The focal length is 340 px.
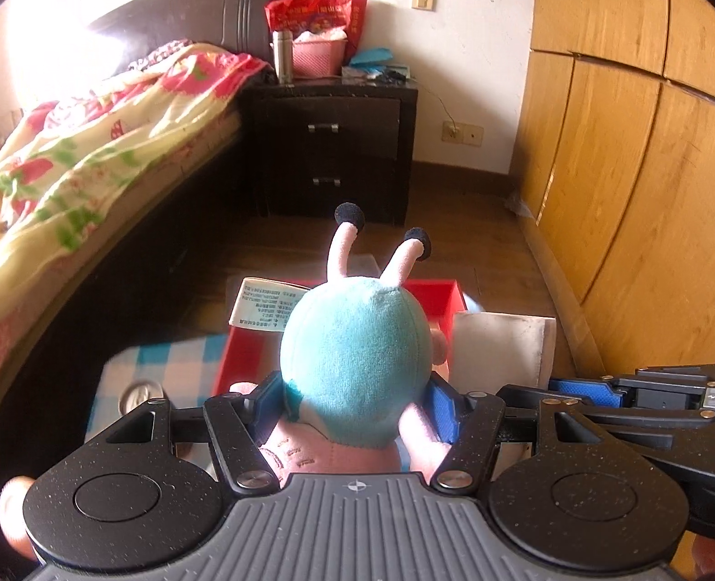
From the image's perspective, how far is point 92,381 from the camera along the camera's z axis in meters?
0.467

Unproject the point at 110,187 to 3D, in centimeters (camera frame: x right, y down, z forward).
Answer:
(-45.5, -19.3, 48.6)

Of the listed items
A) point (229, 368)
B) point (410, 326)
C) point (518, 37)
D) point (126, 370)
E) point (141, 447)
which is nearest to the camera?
point (141, 447)

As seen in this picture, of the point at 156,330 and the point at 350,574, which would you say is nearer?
the point at 350,574

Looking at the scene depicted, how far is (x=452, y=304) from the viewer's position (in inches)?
17.32

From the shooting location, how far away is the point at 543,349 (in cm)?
14.1

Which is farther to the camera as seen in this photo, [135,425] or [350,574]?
[135,425]

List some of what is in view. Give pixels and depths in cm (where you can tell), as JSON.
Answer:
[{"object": "metal can", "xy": [139, 396]}, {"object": "dark nightstand", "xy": [330, 144], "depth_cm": 97.8}, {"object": "flowered blanket", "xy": [85, 144], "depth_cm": 58.6}, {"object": "red tray", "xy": [448, 289], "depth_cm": 44.2}, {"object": "wooden wardrobe", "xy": [630, 153], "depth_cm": 48.9}, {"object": "plush toy", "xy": [353, 358], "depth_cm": 11.7}]

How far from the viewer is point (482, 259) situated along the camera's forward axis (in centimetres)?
103.9

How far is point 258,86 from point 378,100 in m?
0.383

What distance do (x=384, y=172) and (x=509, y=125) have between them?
0.643 metres

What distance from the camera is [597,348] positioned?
0.616 meters

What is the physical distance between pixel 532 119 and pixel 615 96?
0.553 metres

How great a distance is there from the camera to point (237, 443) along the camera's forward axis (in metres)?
0.073

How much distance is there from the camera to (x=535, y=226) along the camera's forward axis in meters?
1.027

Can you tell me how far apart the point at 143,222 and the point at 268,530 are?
730 millimetres

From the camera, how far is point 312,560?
40 mm

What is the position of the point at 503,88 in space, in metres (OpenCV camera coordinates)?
(0.577, -0.805, 1.087)
